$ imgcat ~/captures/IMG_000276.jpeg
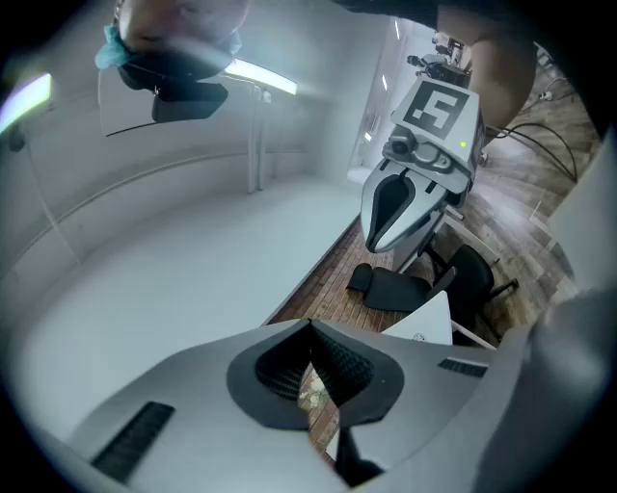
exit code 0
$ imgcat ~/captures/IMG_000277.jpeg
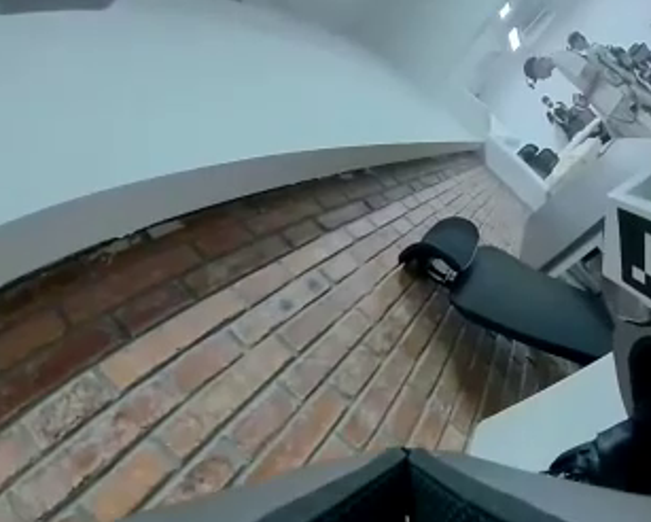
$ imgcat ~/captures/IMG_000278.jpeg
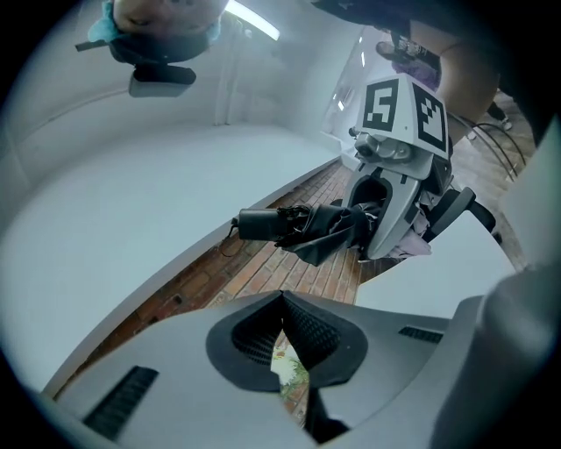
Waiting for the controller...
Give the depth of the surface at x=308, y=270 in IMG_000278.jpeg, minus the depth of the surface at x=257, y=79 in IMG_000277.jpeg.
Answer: -27.5 cm
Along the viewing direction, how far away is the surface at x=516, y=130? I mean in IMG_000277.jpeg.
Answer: 390.7 cm
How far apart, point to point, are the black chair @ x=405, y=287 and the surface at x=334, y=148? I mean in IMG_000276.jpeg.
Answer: 301.6 cm
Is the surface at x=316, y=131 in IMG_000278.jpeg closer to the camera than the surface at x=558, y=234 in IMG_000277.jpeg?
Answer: Nope
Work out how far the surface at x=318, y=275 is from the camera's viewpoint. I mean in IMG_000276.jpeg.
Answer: 122.6 cm
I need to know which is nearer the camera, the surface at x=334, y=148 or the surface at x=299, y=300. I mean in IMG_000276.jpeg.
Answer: The surface at x=299, y=300
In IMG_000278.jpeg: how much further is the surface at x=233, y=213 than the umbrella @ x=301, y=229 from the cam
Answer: 38.2 cm
